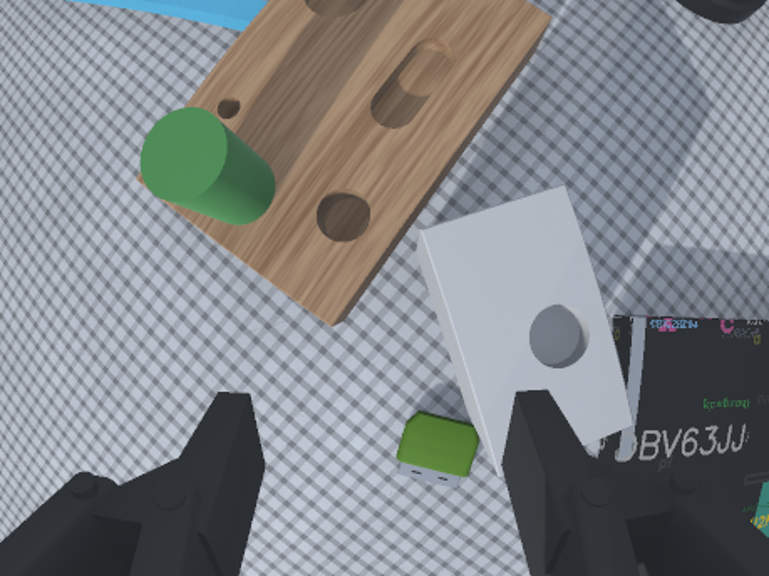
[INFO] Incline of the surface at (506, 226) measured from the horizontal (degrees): 0
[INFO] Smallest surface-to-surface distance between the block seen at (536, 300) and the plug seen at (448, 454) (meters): 0.004
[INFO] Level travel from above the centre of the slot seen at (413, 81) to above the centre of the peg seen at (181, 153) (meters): 0.079
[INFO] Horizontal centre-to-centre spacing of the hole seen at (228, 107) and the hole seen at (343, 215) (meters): 0.067
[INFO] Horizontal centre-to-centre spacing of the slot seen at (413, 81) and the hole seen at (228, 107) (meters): 0.075
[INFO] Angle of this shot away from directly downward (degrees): 3
